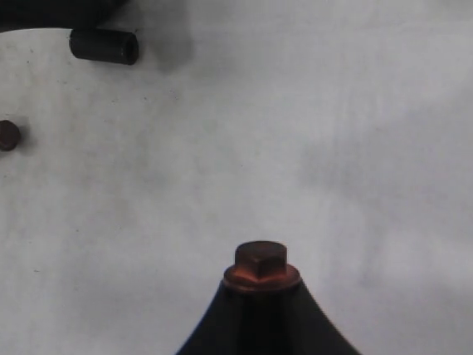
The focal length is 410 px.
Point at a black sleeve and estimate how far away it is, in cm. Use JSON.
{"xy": [104, 44], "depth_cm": 22.3}
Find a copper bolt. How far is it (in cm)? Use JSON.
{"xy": [260, 264], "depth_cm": 9.7}
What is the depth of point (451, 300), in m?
0.197
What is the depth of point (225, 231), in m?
0.222
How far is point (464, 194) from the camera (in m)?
0.194
